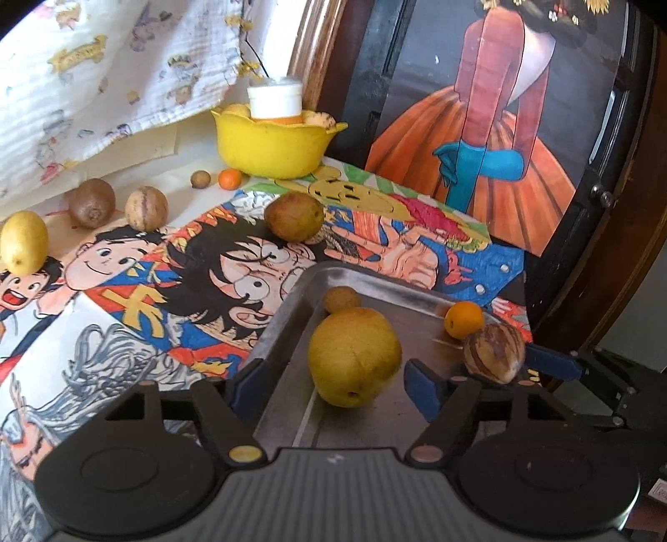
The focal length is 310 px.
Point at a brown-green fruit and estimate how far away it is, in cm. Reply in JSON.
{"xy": [294, 217], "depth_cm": 29.1}
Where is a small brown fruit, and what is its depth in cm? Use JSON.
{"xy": [342, 299], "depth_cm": 23.6}
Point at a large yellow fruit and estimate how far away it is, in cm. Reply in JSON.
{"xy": [354, 357], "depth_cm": 15.5}
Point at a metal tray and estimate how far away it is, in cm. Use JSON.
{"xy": [375, 282], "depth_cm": 28.1}
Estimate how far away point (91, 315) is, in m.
0.165
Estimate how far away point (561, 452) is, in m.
0.049
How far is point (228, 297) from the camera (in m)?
0.233
